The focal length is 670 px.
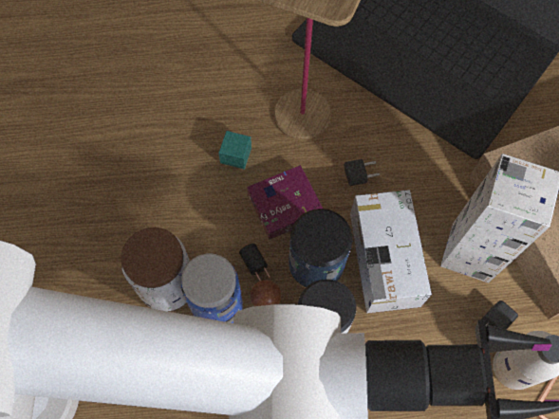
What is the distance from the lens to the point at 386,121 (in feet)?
3.218

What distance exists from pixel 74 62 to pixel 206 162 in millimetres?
267

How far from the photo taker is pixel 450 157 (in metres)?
0.960

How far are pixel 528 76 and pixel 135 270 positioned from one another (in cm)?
63.9

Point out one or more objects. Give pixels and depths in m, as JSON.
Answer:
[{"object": "laptop", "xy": [450, 52], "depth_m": 1.011}, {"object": "box", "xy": [283, 200], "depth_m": 0.905}, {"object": "plug", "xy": [358, 172], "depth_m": 0.928}, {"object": "jar", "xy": [212, 288], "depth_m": 0.751}]

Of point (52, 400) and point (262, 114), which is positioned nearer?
point (52, 400)

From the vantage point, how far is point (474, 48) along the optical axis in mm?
1014

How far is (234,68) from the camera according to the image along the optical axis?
1.013m

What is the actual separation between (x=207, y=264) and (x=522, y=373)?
38.1 cm

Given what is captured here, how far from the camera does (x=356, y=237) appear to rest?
893 mm

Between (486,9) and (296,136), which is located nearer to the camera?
(296,136)

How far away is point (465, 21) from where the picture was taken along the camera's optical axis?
40.70 inches

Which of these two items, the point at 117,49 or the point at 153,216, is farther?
the point at 117,49

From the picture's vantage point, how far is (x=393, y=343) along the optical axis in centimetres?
57.6

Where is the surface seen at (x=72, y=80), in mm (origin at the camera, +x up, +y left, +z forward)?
(194, 310, 1004)

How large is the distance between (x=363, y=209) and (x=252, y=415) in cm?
37.9

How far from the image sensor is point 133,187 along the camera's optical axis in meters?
0.939

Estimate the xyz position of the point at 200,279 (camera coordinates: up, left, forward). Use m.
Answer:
(-0.079, 0.089, 0.755)
